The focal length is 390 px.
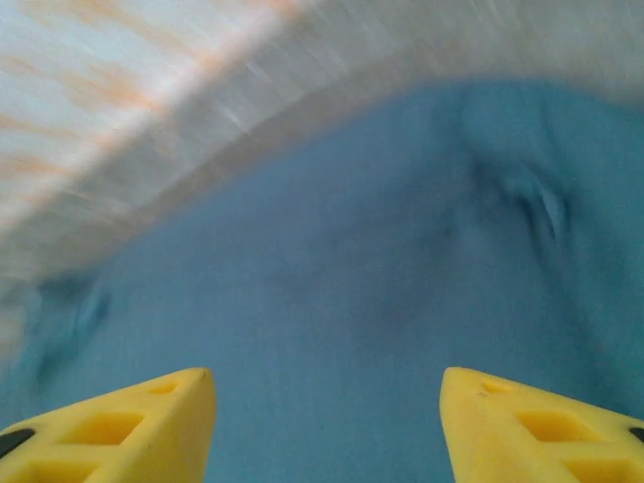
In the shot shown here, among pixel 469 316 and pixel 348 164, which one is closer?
pixel 469 316

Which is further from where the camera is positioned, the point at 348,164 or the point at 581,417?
the point at 348,164

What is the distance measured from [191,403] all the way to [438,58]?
20.5cm

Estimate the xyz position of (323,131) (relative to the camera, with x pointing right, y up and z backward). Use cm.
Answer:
(-0.2, 6.7, -24.8)

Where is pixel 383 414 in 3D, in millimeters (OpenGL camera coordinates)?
(35, -107, -238)

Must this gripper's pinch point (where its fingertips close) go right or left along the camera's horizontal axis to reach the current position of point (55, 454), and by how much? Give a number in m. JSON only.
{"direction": "left", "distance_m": 0.040}

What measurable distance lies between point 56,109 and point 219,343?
216 mm

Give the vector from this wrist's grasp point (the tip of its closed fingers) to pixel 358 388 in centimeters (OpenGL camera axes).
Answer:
(2.0, -5.8, -15.0)

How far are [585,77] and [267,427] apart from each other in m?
0.272

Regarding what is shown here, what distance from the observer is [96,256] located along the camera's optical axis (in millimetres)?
372

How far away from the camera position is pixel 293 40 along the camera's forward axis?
255 millimetres

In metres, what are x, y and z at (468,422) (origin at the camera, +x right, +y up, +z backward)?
(0.028, -0.036, -0.077)

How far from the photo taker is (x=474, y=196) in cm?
20.6

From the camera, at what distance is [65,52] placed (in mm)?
245

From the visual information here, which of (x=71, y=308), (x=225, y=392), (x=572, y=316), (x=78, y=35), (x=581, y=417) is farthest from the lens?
(x=71, y=308)

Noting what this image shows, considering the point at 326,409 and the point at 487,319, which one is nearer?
the point at 487,319

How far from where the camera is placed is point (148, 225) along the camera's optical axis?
33.2cm

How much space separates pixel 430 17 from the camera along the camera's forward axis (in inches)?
8.36

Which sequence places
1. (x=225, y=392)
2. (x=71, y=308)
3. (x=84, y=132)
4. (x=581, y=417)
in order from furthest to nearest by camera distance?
(x=71, y=308) → (x=84, y=132) → (x=225, y=392) → (x=581, y=417)

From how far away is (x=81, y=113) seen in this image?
0.307m

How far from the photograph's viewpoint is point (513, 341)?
20.4 centimetres

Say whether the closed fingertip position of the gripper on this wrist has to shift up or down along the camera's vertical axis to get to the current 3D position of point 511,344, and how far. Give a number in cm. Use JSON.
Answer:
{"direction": "down", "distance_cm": 2.1}

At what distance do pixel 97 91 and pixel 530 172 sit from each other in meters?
0.296

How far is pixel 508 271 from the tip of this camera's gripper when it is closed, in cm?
14.5

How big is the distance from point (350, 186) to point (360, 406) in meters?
0.135

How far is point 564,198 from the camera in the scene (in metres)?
0.187

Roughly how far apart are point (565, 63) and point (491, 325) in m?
0.134
